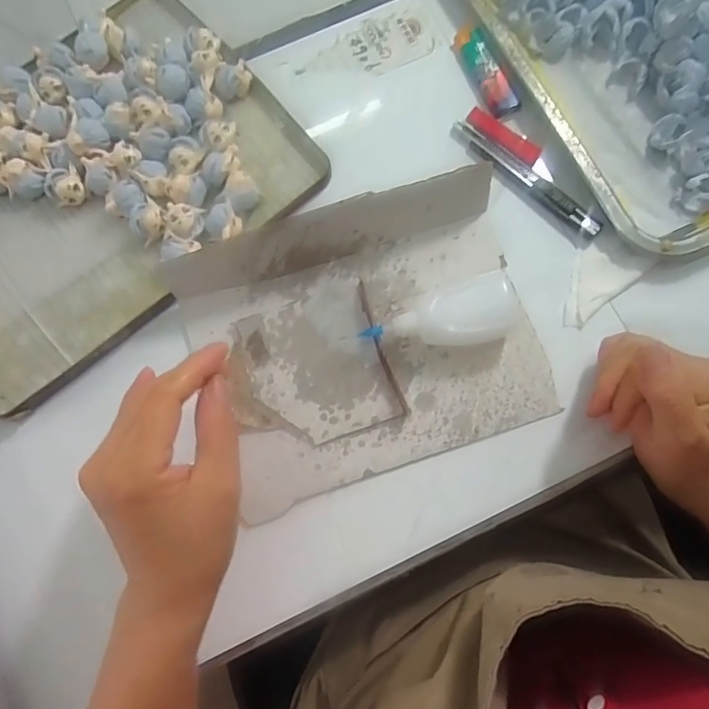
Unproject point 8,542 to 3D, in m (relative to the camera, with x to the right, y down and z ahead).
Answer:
(-0.229, 0.124, 0.343)

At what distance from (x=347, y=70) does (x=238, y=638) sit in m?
0.428

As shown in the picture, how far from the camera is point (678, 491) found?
31.2 centimetres

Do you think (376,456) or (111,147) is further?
(111,147)

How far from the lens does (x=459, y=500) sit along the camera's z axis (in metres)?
0.348

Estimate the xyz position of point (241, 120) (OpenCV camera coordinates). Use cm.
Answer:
(-8.9, -18.5, 41.0)

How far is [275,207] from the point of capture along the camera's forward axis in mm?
393

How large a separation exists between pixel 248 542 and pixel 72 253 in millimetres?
247

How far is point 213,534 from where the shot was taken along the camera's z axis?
242 mm

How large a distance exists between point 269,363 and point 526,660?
23.1 cm

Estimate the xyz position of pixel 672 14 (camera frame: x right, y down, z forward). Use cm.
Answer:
(23.1, -24.7, 37.7)

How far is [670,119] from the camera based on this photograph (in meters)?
0.386

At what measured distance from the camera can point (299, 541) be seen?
1.130ft

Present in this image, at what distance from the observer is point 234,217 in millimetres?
369

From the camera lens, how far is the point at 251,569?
13.30 inches

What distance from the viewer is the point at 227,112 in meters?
0.410

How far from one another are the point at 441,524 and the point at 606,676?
5.12 inches

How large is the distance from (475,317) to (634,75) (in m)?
0.244

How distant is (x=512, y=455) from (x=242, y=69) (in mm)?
350

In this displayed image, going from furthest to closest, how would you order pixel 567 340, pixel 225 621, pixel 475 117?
pixel 475 117 → pixel 567 340 → pixel 225 621

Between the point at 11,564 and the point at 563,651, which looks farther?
the point at 11,564

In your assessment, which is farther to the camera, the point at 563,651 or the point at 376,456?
the point at 376,456

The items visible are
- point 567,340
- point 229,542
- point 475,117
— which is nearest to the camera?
point 229,542
